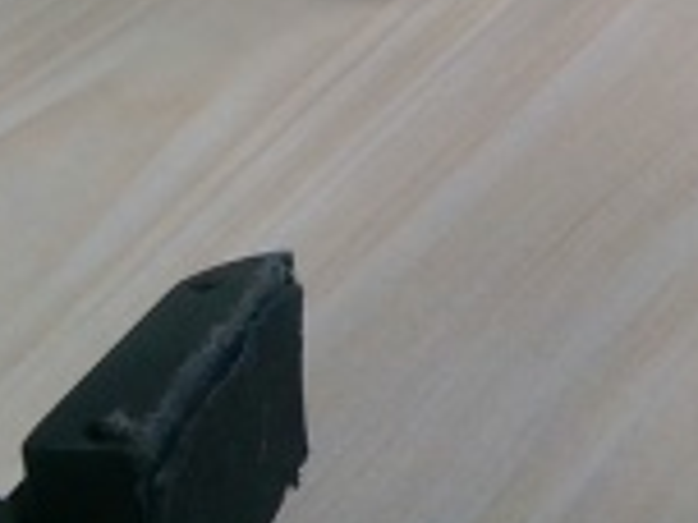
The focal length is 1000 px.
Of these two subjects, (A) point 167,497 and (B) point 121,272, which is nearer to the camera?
(A) point 167,497

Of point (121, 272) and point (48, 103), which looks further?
point (48, 103)

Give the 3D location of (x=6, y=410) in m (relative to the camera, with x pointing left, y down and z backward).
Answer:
(0.052, 0.023, -0.169)

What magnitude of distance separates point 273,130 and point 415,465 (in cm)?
7.2

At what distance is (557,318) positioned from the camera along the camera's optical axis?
0.158 metres

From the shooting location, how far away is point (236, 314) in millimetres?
87

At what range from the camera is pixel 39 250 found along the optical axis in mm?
185

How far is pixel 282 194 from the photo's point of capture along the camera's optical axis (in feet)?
0.598

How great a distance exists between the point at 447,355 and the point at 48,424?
93 mm

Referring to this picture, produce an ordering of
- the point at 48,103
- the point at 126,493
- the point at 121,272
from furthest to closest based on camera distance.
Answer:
the point at 48,103 → the point at 121,272 → the point at 126,493

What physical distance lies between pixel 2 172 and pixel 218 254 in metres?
0.047

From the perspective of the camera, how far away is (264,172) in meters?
0.186

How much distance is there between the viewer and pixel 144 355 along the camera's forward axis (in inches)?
3.17

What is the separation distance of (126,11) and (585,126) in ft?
0.321

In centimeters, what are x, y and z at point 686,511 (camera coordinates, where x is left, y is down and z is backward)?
(-4.8, 3.6, -13.7)

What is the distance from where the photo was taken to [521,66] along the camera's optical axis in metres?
0.188

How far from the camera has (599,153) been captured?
0.174 metres

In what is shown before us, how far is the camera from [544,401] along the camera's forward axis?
151mm

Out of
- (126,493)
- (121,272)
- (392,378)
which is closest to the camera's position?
(126,493)

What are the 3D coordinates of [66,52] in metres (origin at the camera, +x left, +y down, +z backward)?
(0.054, -0.041, -0.211)

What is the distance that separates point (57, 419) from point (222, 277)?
2.4 centimetres

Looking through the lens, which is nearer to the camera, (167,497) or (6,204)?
(167,497)

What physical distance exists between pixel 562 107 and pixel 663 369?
0.056m
